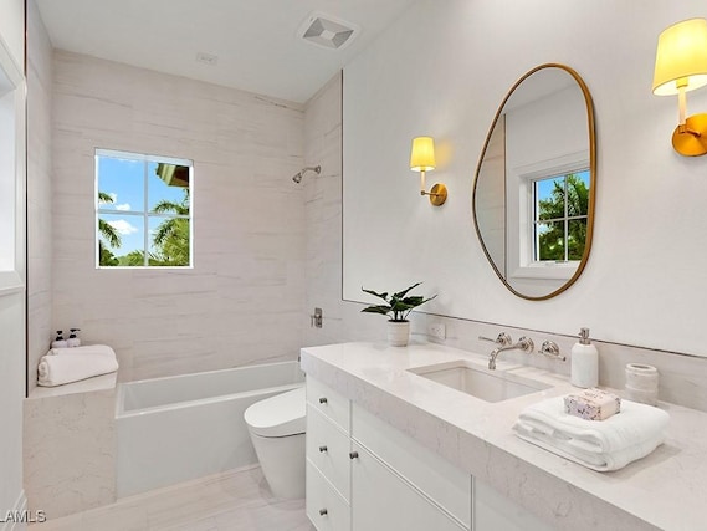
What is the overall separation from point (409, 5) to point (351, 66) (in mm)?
688

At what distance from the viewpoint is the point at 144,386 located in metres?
2.83

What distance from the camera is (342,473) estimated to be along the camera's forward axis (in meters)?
1.58

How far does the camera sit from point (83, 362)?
238cm

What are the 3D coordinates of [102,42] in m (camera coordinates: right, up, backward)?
(-1.63, 1.45, -2.59)

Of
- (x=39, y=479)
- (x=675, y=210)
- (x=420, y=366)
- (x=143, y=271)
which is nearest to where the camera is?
(x=675, y=210)

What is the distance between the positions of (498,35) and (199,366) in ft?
9.53

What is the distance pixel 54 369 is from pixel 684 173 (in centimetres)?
297

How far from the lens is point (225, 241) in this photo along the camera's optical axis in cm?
323

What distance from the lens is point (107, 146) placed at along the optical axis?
2.81 metres

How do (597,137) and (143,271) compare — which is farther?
(143,271)

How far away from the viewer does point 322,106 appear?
3.22 m

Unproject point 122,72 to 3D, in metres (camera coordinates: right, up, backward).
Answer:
(-1.66, 1.38, -2.86)

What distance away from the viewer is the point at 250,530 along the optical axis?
1.96m

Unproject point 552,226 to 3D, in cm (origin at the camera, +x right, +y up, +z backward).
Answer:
(75, 15, -149)

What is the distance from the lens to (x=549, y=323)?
1.48 metres

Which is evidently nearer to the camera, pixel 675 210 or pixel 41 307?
pixel 675 210

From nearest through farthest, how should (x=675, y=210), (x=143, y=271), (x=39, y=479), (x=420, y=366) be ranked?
(x=675, y=210), (x=420, y=366), (x=39, y=479), (x=143, y=271)

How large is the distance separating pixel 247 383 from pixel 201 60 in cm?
244

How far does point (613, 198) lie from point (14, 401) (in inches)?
105

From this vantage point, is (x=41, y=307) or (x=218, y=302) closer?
(x=41, y=307)

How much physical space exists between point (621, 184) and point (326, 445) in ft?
4.89

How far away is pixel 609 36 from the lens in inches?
51.3
